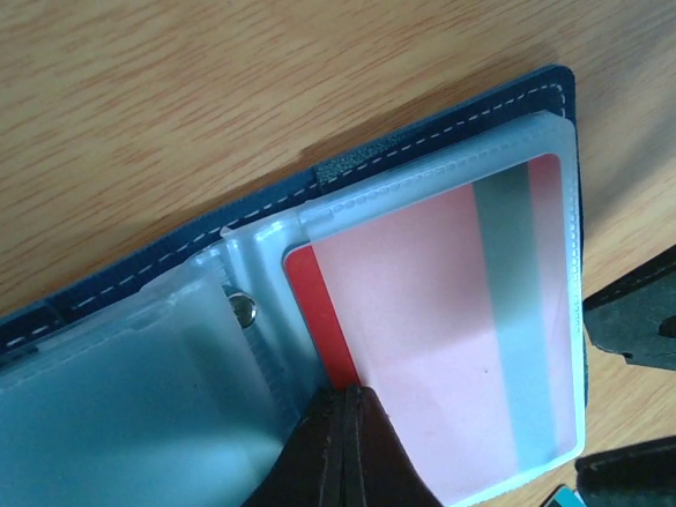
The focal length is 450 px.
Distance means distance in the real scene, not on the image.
1. Measure how far point (117,144) and point (641,424) are from each other.
Around 7.8 inches
2. Which object has the greater depth, point (641,424) or point (347,142)?
Point (641,424)
3. How far does the camera sit from point (423,184)?
Around 3.0 inches
4. Point (380,232) is how far from the camera?
Around 3.1 inches
